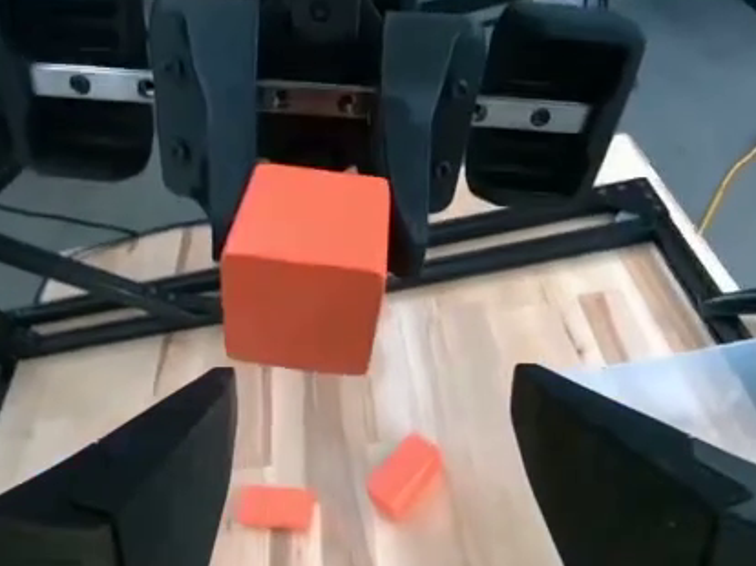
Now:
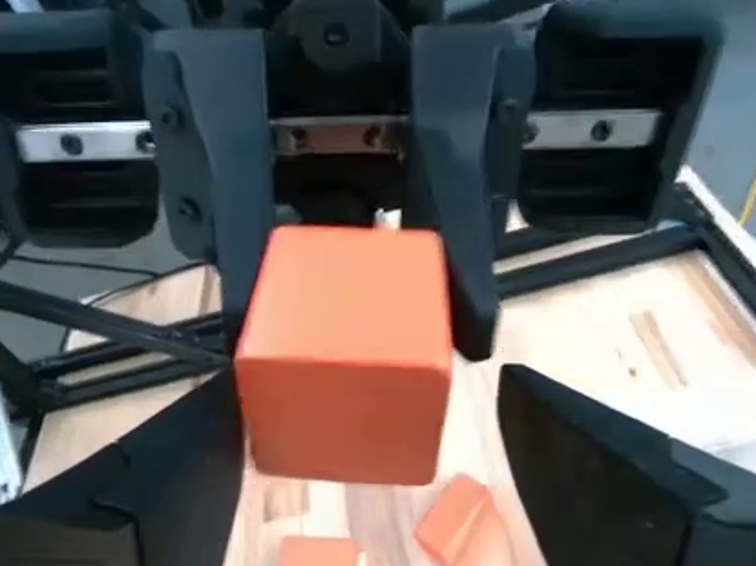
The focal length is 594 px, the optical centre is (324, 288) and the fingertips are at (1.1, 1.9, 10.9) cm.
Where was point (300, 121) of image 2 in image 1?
[283, 83]
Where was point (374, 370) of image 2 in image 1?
[326, 270]
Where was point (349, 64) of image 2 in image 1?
[330, 37]
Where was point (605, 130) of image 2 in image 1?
[543, 117]
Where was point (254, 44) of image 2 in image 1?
[251, 11]
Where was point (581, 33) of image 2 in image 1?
[530, 32]
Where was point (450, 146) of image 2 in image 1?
[407, 114]
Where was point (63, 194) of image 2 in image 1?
[66, 129]
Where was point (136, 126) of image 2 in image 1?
[138, 74]
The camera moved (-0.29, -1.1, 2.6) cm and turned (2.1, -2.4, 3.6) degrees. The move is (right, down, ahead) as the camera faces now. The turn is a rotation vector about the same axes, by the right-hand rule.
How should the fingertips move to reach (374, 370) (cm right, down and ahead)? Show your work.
In image 1: (326, 270)
Lens distortion: small
With the camera's turn undone = (326, 270) rotated by (-2.1, 2.4, -3.6) degrees = (350, 291)
Shift in y = 291 − 370 = -79 px
Pixels from centre = 291 − 288 = 3 px
Depth = (focal length × move down − pixels from centre × move ahead) / shift = (594 × (-1.1) − 3 × 2.6) / (-79) = (-653.4 − 7.8) / (-79) = -661.2 / (-79) = 8.4 cm
Right of the camera = (x − centre x) × depth / focal length = (374 − 324) × 8.4 / 594 = 0.7 cm
Down from the camera = (y − centre y) × depth / focal length = (370 − 288) × 8.4 / 594 = 1.2 cm
From the fingertips = (right, down, depth) − fingertips = (0.7, 1.2, 8.4) − (1.1, 1.9, 10.9) = (-0.4, -0.7, -2.5) cm
Between the fingers? maybe
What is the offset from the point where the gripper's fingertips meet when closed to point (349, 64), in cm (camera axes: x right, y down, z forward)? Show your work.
In image 1: (330, 37)
Lens distortion: small, but the shift is too small to rely on once the turn is undone
Depth ≈ 15.8 cm
Right of the camera = (x − centre x) × depth / focal length = (349 − 324) × 15.8 / 594 = 0.7 cm
Down from the camera = (y − centre y) × depth / focal length = (64 − 288) × 15.8 / 594 = -6.0 cm
From the fingertips = (right, down, depth) − fingertips = (0.7, -6.0, 15.8) − (1.1, 1.9, 10.9) = (-0.4, -7.9, 4.9) cm
Between the fingers? no
